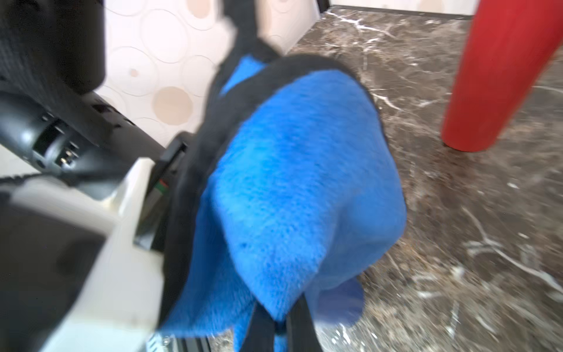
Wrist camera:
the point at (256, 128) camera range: 6.7 centimeters
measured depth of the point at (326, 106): 6.6 centimeters
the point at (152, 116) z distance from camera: 55.1 centimeters
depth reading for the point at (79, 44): 9.4 centimeters
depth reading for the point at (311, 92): 6.6 centimeters
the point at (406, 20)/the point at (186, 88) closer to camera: The point at (406, 20)
